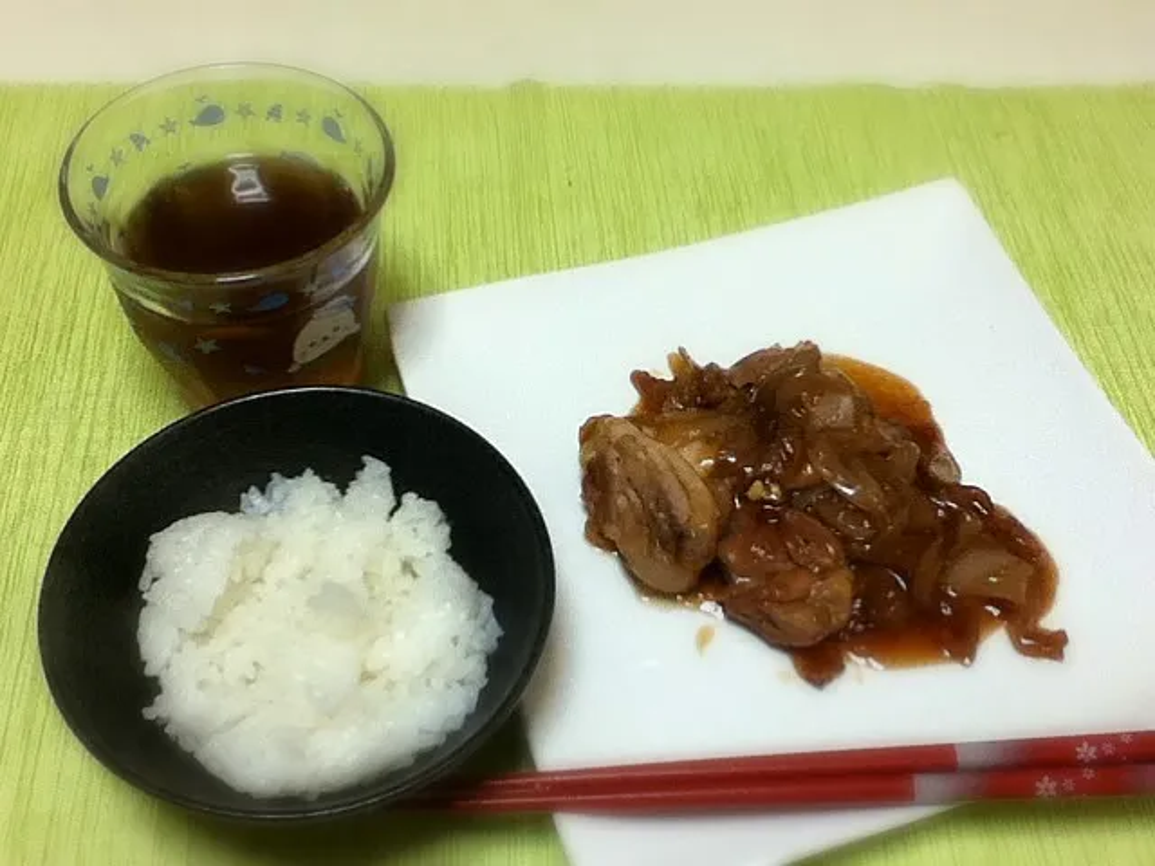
(1) So how far away from us is the chicken piece @ (646,506) in this picture? Give it in m.
Solution: 0.428
(2) check: width of the bowl of rice @ (298,605) < 0.21 m? Write 1 for yes and 0 for no.
Solution: 1
(3) I'm about to grab the black bowl @ (215,486). How wide is it? Give it in m.
Solution: 0.117
(4) Could a parallel gripper set to 0.2 m close around the white rice @ (311,634)? Write 1 for yes and 0 for no.
Solution: 1
(5) How far is the chicken piece @ (646,506) away from the white rice @ (311,634)? Give it in m.
Solution: 0.085
(6) Tell me how wide the chicken piece @ (646,506) is. Give it in m.
Solution: 0.030
(7) How long is the chicken piece @ (646,506), measured along its longest visible side? Give it in m.
Solution: 0.046
